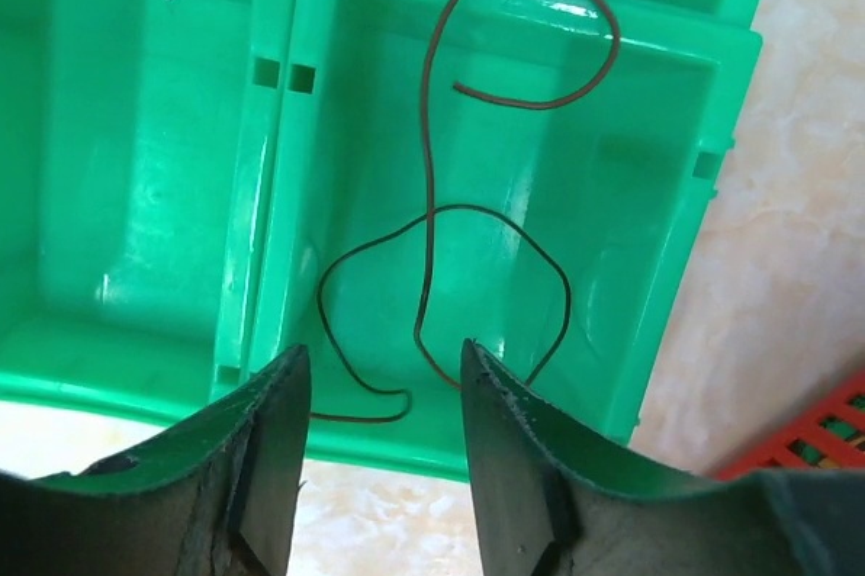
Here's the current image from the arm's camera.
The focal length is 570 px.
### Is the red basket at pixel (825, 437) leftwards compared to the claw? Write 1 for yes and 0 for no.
0

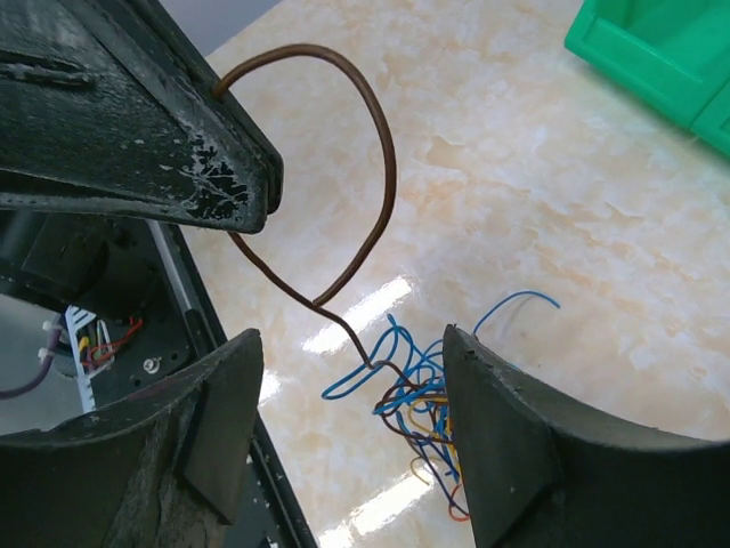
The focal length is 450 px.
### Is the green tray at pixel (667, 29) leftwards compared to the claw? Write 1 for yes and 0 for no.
0

